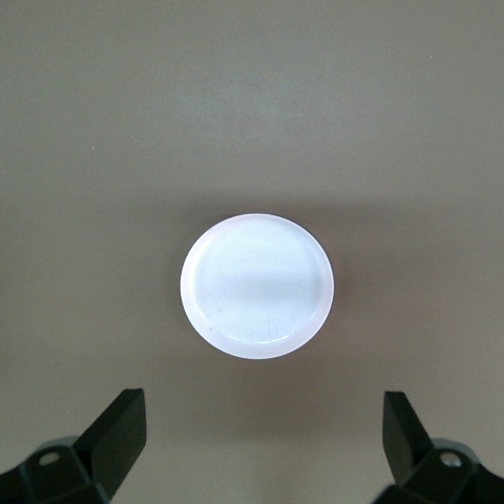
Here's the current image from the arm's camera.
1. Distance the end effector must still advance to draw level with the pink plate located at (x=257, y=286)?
~343 millimetres
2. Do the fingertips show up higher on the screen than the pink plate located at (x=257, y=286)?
no
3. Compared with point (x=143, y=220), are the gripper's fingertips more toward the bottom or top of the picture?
bottom
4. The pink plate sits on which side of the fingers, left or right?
left
